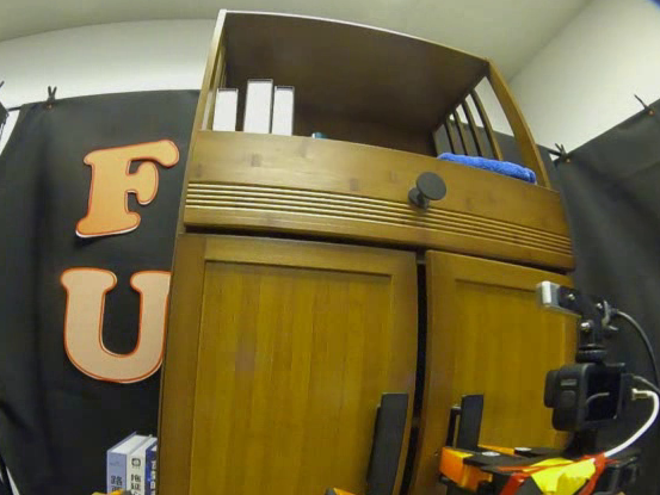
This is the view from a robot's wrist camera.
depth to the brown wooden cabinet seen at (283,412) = 14.2 inches
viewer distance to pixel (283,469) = 13.3 inches
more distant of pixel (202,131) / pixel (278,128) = pixel (278,128)
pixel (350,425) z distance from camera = 14.7 inches
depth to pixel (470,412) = 13.9 inches
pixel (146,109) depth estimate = 39.5 inches
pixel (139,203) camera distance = 35.1 inches
